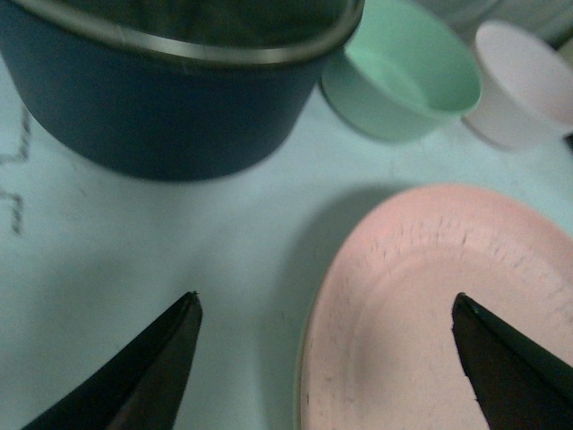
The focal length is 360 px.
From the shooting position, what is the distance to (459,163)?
10.91 inches

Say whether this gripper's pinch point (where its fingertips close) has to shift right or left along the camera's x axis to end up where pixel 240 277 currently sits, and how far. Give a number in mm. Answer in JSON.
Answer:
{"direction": "left", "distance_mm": 31}

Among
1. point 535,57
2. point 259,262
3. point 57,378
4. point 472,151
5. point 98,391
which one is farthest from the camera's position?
point 535,57

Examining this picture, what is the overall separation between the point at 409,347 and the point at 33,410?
159 mm

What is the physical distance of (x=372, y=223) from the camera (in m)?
0.177

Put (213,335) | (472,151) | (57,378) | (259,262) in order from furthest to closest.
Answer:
(472,151) > (259,262) > (213,335) > (57,378)

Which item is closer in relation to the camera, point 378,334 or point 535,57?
point 378,334

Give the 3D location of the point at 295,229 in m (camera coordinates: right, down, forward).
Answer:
(0.005, 0.005, 0.196)

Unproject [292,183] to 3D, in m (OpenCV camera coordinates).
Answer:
(0.004, -0.022, 0.211)

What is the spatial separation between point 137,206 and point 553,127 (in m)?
0.302

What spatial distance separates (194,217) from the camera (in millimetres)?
182

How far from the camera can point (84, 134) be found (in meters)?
0.154

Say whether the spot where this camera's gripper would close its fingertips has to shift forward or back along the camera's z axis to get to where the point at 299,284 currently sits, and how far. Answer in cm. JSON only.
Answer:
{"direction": "forward", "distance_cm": 7.9}

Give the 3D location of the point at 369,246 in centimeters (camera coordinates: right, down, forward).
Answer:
(4.2, 1.4, 18.2)

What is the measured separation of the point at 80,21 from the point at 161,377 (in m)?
0.098

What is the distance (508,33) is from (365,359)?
0.329 meters

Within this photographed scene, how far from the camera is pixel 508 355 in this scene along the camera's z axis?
0.078 metres

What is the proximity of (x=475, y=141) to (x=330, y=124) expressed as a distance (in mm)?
139

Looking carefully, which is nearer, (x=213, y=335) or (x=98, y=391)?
(x=98, y=391)

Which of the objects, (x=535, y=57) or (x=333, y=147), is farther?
(x=535, y=57)

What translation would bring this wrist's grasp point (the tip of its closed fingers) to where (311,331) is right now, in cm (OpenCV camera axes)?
(0.1, 2.1, 3.4)

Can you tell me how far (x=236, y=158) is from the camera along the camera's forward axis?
0.180m

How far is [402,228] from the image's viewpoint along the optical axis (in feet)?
0.647

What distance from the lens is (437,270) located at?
0.206 meters

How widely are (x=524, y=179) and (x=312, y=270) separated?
0.223m

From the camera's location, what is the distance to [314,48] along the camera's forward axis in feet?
0.435

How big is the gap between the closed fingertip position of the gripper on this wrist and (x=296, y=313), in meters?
0.075
